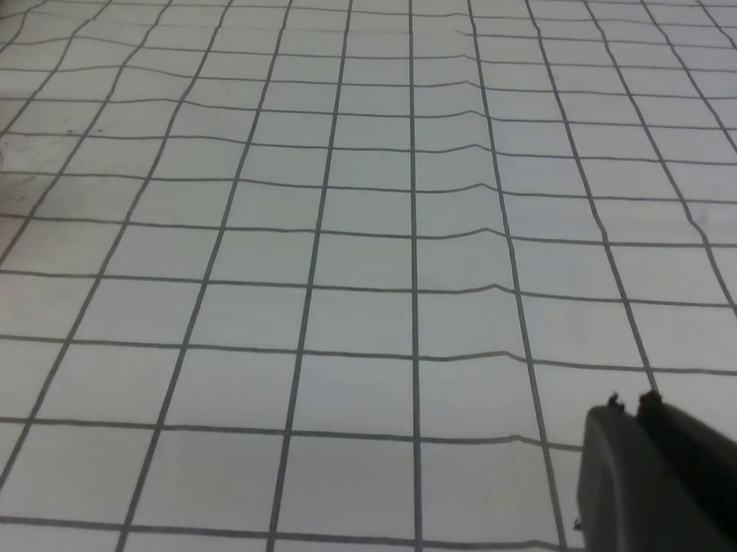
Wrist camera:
please estimate depth for point (x=546, y=442)
Report lengths in cm.

25.7 centimetres

Say the depth of point (x=116, y=152). Report lengths in cm.

40.1 centimetres

Point (x=479, y=312) — depth, in cm?

30.8 centimetres

Need the closer of point (x=588, y=375) and point (x=304, y=129) to the camera.

point (x=588, y=375)

